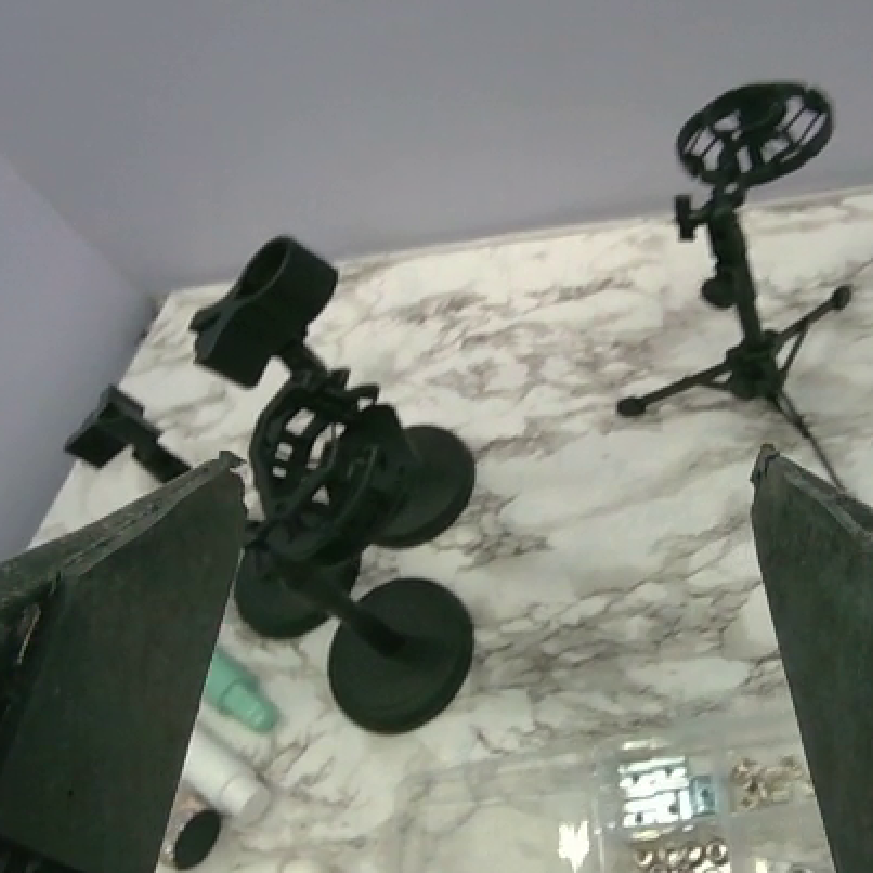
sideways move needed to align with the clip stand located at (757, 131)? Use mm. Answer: right 146
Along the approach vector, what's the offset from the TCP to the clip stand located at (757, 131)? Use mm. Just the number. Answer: 357
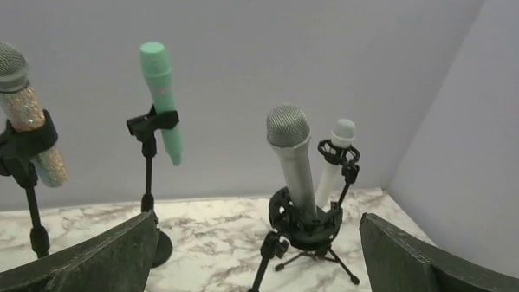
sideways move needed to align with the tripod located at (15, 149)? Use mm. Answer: left 314
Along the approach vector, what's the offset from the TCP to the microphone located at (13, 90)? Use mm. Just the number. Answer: 252
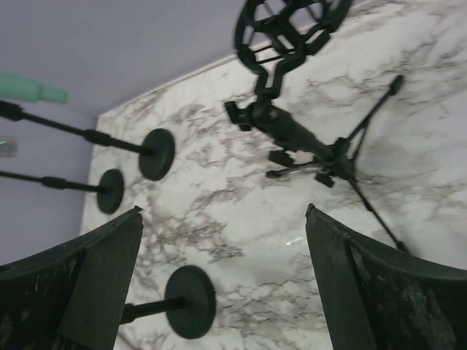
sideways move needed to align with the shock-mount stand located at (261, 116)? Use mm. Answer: right 24
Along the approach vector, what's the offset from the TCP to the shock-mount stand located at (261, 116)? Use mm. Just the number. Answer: 70
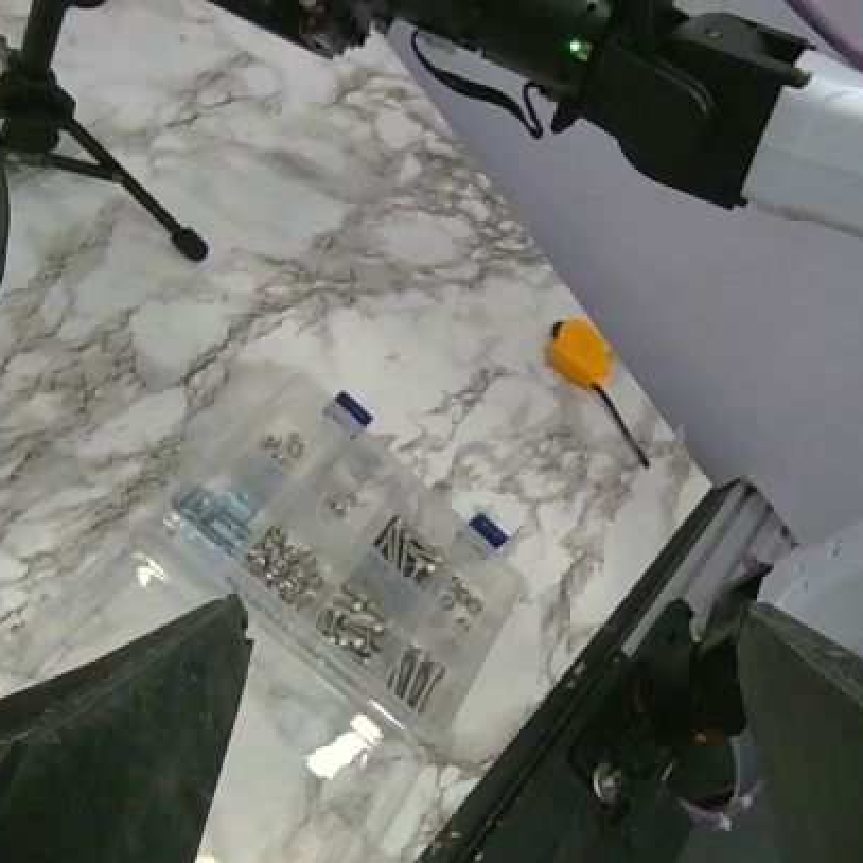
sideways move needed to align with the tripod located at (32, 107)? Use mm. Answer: left 252
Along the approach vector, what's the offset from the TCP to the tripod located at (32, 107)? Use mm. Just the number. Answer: 362
